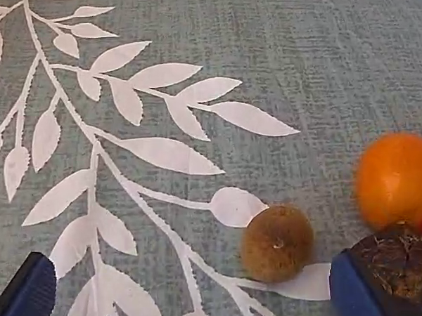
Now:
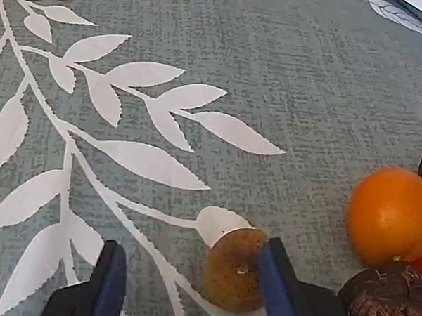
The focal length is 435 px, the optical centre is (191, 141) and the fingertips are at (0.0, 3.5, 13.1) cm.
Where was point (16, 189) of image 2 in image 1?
[50, 190]
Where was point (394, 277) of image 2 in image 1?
[391, 242]
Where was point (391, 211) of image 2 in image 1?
[393, 177]
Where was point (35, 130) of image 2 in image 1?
[66, 137]
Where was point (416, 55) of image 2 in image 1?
out of view
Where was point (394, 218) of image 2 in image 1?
[397, 183]
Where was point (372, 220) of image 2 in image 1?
[376, 187]
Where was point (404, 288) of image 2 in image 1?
[403, 253]
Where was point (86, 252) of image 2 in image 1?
[112, 238]
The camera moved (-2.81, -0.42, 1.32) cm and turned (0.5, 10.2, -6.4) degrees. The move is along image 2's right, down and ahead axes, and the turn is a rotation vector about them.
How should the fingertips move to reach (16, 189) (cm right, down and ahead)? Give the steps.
In image 1: (50, 190)
Lens distortion: large, but it mostly cancels out here
Without the rotation = (50, 190) rotated by (-0.5, -10.2, 6.4) degrees = (-47, 176)
Shift in x = -47 - 16 = -63 px
Pixels from centre = -47 - 191 = -238 px
Depth = (focal length × move right - pixels from centre × move ahead) / shift = (435 × (-2.81) - (-238) × 1.32) / (-63) = (-1222.35 - (-314.16)) / (-63) = -908.19 / (-63) = 14.4 cm
Right of the camera ≈ -6.2 cm
Down from the camera ≈ 1.7 cm
Offset = (right, down, depth) - fingertips = (-6.2, 1.7, 14.4) - (0.0, 3.5, 13.1) = (-6.2, -1.8, 1.3) cm
Would closing now pinch that exact spot? no
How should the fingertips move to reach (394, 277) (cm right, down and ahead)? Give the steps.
In image 1: (391, 242)
Lens distortion: large, but it mostly cancels out here
Without the rotation = (391, 242) rotated by (-0.5, -10.2, 6.4) degrees = (292, 256)
Shift in x = 292 - 394 = -102 px
Pixels from centre = 292 - 191 = 101 px
Depth = (focal length × move right - pixels from centre × move ahead) / shift = (435 × (-2.81) - 101 × 1.32) / (-102) = (-1222.35 - 133.32) / (-102) = -1355.67 / (-102) = 13.3 cm
Right of the camera ≈ 7.0 cm
Down from the camera ≈ 4.6 cm
Offset = (right, down, depth) - fingertips = (7.0, 4.6, 13.3) - (0.0, 3.5, 13.1) = (7.0, 1.1, 0.2) cm
Would closing now pinch that exact spot? no
